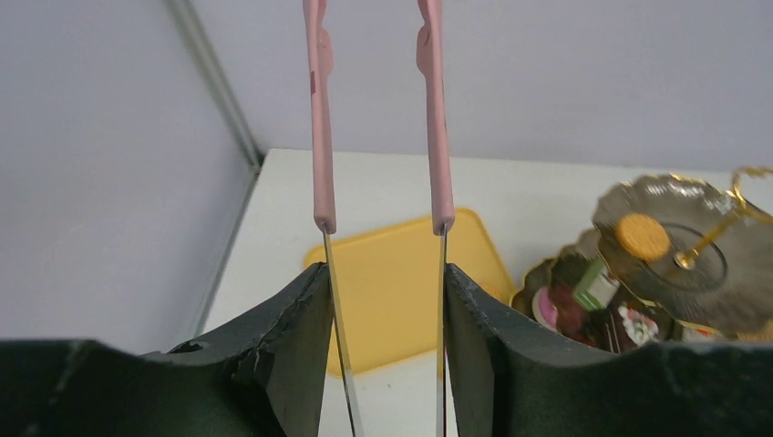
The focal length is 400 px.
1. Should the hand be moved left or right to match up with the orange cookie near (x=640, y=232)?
Right for the orange cookie near (x=640, y=232).
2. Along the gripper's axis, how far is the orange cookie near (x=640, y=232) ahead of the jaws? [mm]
Estimated 152 mm.
